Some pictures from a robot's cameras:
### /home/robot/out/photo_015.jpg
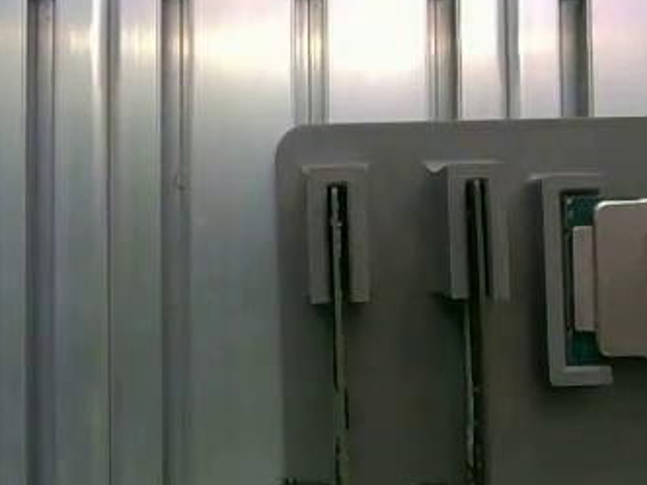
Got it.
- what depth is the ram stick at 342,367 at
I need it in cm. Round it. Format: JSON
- {"answer_cm": 21}
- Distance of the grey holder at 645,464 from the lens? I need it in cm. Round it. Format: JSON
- {"answer_cm": 22}
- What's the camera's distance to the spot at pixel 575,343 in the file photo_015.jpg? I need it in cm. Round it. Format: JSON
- {"answer_cm": 21}
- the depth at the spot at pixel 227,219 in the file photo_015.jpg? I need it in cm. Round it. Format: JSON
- {"answer_cm": 23}
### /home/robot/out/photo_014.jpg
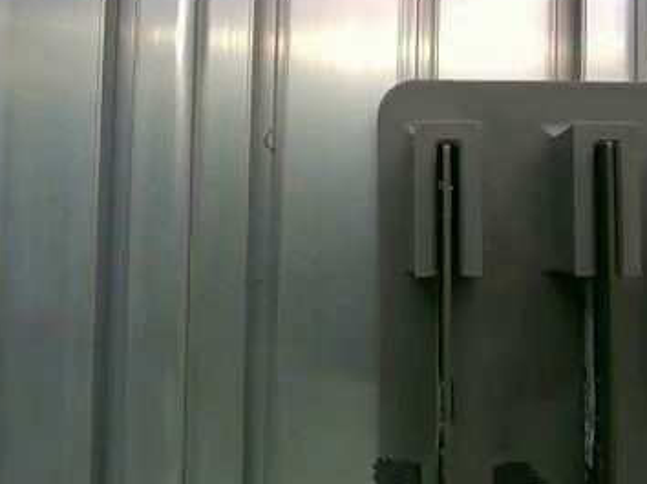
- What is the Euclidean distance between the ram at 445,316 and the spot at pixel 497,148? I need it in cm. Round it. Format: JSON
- {"answer_cm": 5}
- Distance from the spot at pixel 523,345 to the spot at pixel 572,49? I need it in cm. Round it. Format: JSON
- {"answer_cm": 8}
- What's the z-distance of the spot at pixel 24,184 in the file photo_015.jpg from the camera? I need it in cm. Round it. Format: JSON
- {"answer_cm": 23}
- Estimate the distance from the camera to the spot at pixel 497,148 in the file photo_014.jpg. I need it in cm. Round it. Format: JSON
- {"answer_cm": 18}
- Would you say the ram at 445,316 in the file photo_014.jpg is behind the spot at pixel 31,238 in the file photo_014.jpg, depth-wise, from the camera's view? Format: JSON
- {"answer": false}
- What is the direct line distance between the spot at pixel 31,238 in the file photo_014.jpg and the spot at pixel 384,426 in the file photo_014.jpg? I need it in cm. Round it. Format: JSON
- {"answer_cm": 10}
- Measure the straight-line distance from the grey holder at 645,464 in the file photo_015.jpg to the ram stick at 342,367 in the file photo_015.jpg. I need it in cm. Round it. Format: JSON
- {"answer_cm": 9}
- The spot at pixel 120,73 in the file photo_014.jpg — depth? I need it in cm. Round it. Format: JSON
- {"answer_cm": 20}
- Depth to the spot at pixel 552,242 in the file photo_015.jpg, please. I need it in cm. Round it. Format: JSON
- {"answer_cm": 21}
